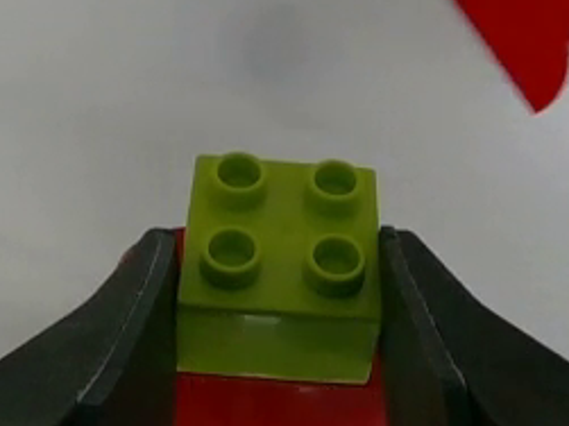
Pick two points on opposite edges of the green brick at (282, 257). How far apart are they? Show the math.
True size: about 3.7 cm
Edges: (274, 376), (289, 164)
Size in the image = sqrt((289 - 274)^2 + (376 - 164)^2) = 213 px
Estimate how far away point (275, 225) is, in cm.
14.9
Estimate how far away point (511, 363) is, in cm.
8.6
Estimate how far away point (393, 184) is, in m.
0.292
